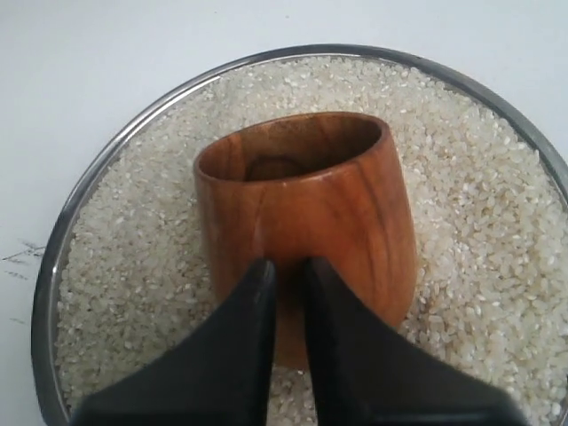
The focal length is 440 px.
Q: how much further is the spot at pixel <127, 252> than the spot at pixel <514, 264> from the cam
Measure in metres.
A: Approximately 0.029 meters
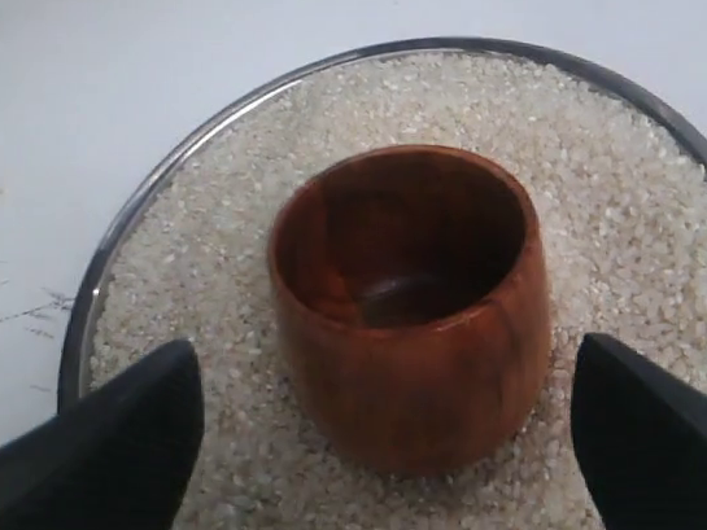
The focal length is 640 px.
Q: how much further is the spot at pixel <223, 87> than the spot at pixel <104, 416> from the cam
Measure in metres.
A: Approximately 0.244 meters
